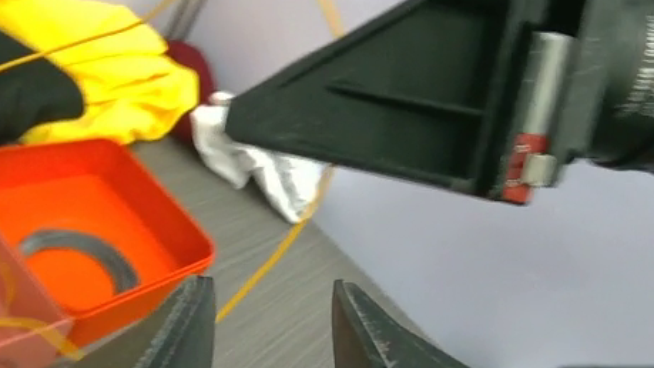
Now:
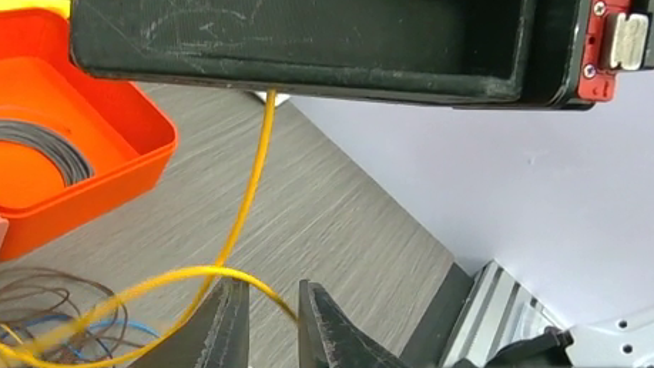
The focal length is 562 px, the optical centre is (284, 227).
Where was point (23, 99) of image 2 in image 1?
[83, 212]
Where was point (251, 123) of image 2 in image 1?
[276, 239]
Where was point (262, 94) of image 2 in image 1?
[289, 213]
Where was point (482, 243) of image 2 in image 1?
[488, 358]
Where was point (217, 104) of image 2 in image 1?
[247, 221]
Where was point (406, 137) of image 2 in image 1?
[418, 256]
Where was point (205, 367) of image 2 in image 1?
on the gripper
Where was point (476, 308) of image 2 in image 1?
out of view
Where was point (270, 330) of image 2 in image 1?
out of view
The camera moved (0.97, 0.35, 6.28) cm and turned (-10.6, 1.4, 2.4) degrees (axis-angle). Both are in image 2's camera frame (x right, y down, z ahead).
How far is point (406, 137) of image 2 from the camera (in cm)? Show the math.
In image 1: (418, 256)
Lens distortion: small
With the camera's turn undone = (418, 256) rotated by (10.6, -1.4, -2.4) degrees = (404, 146)
Shift in y = 146 − 137 = 9 px, too small to triangulate
Depth ≈ 72.6 cm
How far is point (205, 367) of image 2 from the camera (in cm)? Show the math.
In image 1: it moves with the camera, so can't triangulate
Depth ≈ 8.7 cm
